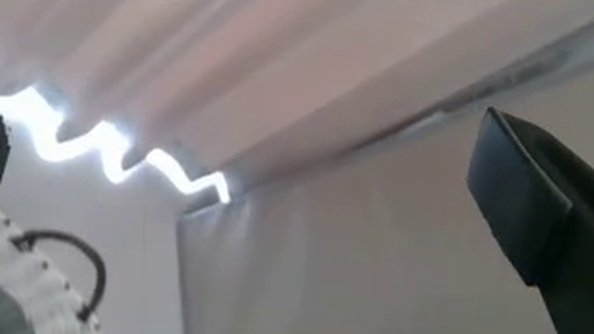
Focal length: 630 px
Could you estimate how far the surface at (208, 119) is from the camera? Round it. Tell me briefly.
About 1.5 m from the camera.
Check whether the surface at (259, 171) lies at a greater depth than the surface at (571, 61). True or false?
true
nearer the camera? the surface at (107, 259) or the surface at (464, 286)
Tell me briefly.
The surface at (464, 286) is closer.
Quick check: how far is the surface at (259, 171) from the surface at (247, 57)? Round it. Tell me briefly.
Straight line: 0.4 m.
